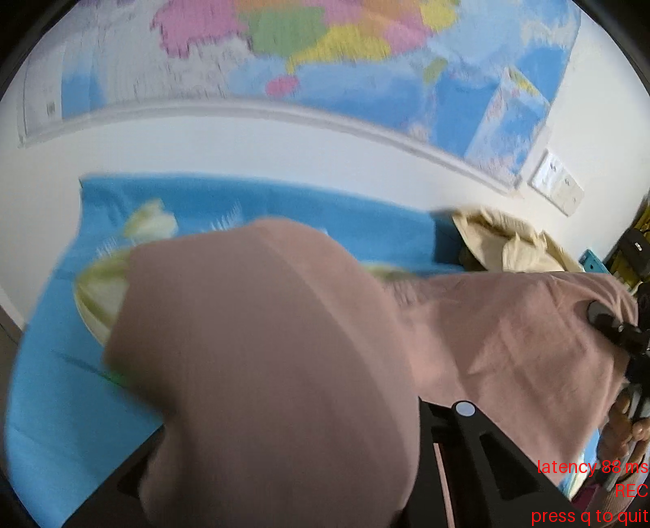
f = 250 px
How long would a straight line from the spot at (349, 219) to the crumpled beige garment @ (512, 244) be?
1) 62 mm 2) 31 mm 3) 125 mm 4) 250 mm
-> 4) 250 mm
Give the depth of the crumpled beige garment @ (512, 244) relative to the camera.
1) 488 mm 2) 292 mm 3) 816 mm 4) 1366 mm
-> 2) 292 mm
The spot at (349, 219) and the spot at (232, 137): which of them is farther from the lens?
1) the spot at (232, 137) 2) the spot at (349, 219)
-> 2) the spot at (349, 219)
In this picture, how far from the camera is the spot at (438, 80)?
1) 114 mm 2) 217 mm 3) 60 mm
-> 2) 217 mm
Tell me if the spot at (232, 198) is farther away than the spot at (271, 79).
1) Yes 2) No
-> 1) Yes
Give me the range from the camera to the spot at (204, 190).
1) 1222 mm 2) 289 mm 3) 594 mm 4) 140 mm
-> 2) 289 mm
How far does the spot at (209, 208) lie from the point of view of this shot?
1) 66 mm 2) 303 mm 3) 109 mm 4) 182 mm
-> 2) 303 mm
